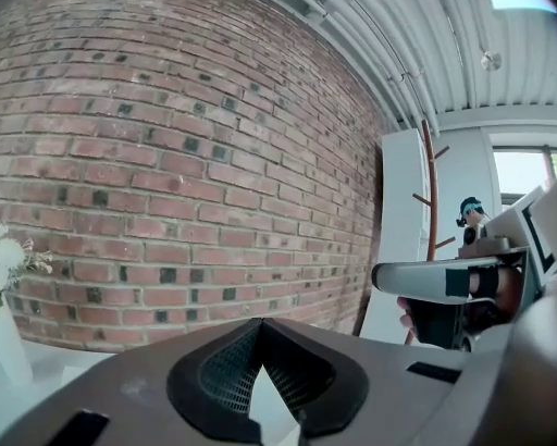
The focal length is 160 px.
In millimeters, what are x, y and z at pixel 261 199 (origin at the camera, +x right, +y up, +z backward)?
(-52, 75, -516)

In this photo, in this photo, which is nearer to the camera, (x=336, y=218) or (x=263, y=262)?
(x=263, y=262)

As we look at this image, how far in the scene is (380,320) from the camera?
851mm

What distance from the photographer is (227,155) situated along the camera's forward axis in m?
0.44

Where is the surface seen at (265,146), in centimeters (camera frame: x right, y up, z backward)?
(-3.7, 25.6, -52.4)

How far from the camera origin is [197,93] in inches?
14.84

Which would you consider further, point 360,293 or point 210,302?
point 360,293

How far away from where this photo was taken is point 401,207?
35.66 inches

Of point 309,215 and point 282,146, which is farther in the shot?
point 309,215

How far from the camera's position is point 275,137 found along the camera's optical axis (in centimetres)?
54.7

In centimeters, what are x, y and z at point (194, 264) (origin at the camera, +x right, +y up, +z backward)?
(-22.1, -10.9, -38.6)

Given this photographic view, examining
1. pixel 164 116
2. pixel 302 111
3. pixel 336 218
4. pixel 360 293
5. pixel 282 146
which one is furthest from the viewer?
pixel 360 293

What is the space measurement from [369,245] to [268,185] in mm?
848

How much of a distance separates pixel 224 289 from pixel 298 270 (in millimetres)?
299

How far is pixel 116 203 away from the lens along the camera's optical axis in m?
0.27

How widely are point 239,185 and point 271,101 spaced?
13.96 inches

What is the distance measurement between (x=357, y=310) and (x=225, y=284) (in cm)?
97.2

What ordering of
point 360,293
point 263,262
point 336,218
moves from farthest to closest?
1. point 360,293
2. point 336,218
3. point 263,262

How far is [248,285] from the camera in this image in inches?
19.21

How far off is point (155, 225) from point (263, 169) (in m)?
0.36

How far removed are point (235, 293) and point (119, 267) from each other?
32.8 centimetres

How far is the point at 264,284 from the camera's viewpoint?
0.53 meters

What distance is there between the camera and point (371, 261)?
106.7 centimetres
